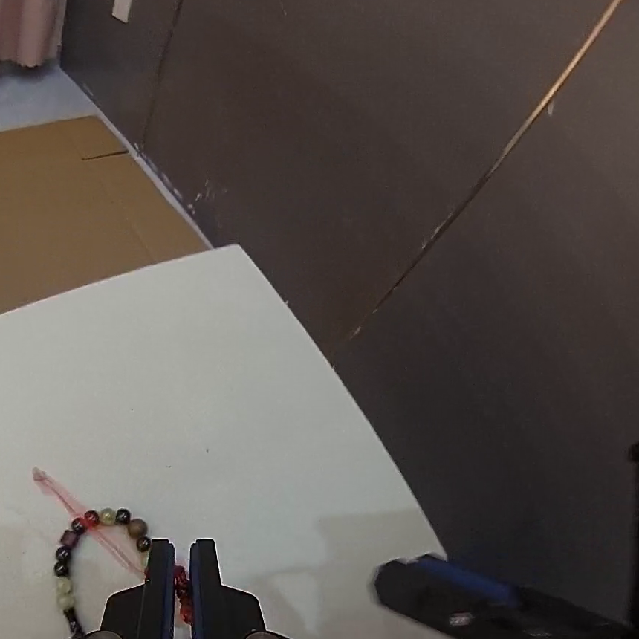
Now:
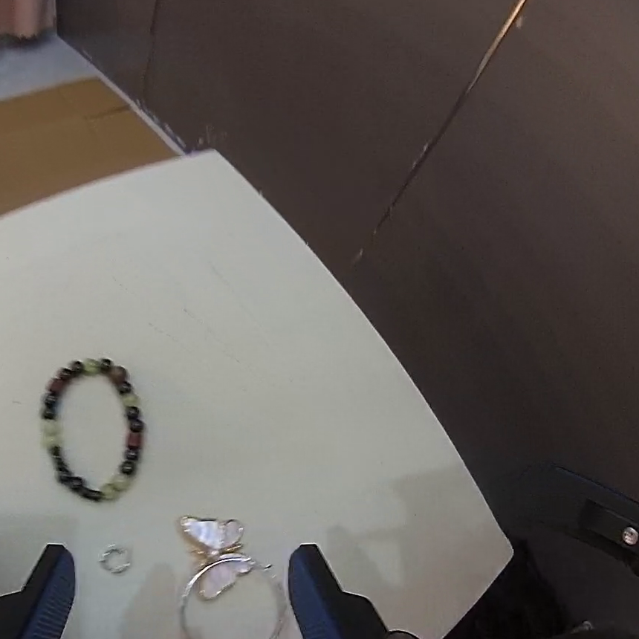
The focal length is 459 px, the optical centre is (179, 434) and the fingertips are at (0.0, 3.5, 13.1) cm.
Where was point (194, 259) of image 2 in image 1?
[213, 384]
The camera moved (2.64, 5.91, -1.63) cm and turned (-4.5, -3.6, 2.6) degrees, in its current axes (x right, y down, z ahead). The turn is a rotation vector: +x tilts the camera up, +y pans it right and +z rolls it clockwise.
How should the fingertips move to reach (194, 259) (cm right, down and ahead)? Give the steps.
Match in image 1: (213, 384)
Lens distortion: too large to triangulate
Depth by eye: about 27.1 cm
Right of the camera: about 0.9 cm
Down from the camera: about -10.9 cm
From the fingertips = (right, down, depth) - fingertips = (0.9, -10.9, 27.1) - (0.0, 3.5, 13.1) = (0.9, -14.4, 14.0) cm
Would closing now pinch that exact spot? no
